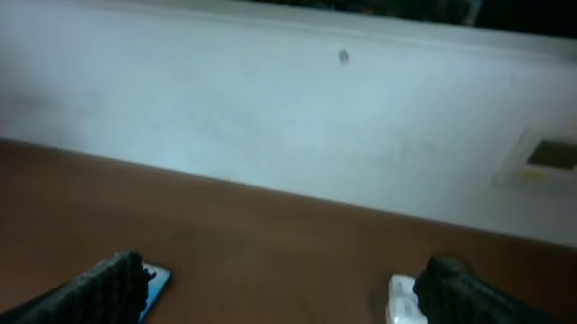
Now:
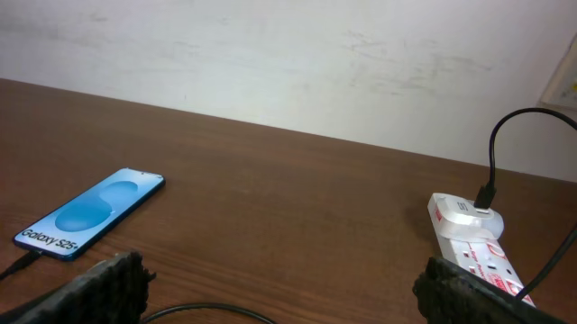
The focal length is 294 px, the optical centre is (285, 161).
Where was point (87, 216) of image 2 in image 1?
out of view
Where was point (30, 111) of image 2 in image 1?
[47, 184]
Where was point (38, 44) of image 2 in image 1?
[45, 112]
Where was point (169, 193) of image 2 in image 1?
[178, 289]
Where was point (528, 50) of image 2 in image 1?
[487, 140]
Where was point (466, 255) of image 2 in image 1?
out of view
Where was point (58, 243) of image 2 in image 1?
out of view
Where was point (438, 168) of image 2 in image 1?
[407, 232]
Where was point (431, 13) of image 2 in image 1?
[402, 107]
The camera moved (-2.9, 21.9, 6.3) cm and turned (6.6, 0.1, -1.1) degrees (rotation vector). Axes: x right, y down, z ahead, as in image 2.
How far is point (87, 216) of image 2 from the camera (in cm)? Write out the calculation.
Match in image 1: out of view, so can't triangulate
Estimated depth ≈ 33.1 cm
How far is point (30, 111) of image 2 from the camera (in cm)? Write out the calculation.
Match in image 1: (47, 184)
Lens distortion: small
Without the rotation = (47, 184) rotated by (-6.6, -0.1, 1.1) degrees = (42, 214)
Parallax in y = 214 - 111 = 103 px
Pixels from centre = 214 - 161 = 53 px
Depth = (focal length * move down - pixels from centre * move ahead) / parallax = (294 * 21.9 - 53 * 6.3) / 103 = (6438.6 - 333.9) / 103 = 6104.7 / 103 = 59.3 cm
